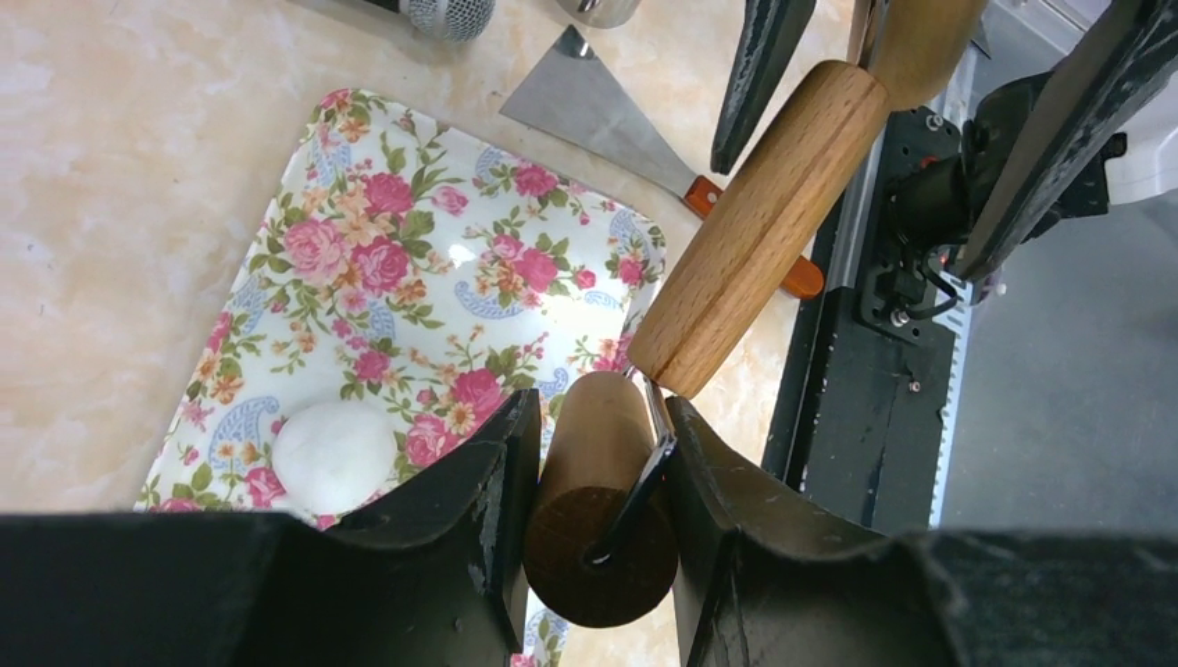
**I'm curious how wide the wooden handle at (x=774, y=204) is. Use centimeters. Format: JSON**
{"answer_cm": 2.4}

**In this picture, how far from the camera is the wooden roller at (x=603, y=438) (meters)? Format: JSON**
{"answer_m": 0.124}

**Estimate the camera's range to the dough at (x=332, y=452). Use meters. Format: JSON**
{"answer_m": 0.280}

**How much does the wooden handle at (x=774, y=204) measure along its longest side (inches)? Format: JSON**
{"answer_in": 3.5}

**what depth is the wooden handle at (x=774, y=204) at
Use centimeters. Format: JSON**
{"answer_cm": 14.4}

